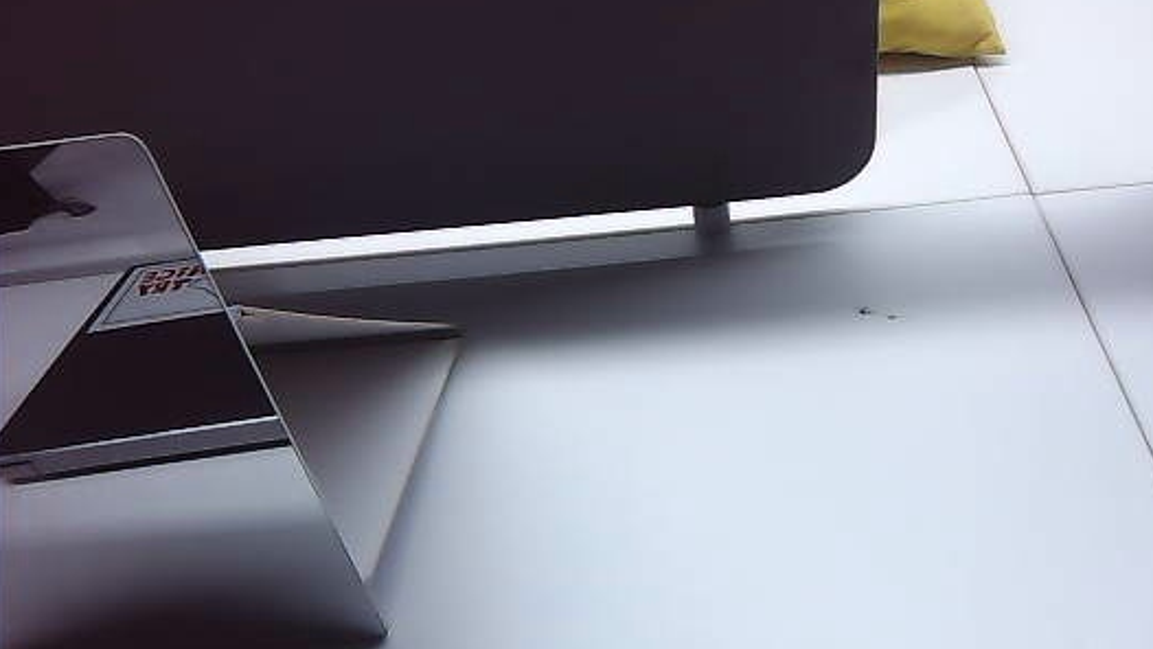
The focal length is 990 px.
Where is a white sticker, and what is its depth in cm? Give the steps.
Location: (161, 290)
Endpoints: (147, 265), (156, 321)
Size in the image = √((156 − 147)² + (321 − 265)²) = 57 px
Real size ≈ 1.9 cm
Depth = focal length × real size ÷ size in the image = 990 × 1.9 ÷ 57 = 33.0 cm
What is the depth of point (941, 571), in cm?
43.4
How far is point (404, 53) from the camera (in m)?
0.552
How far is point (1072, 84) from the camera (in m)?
0.741
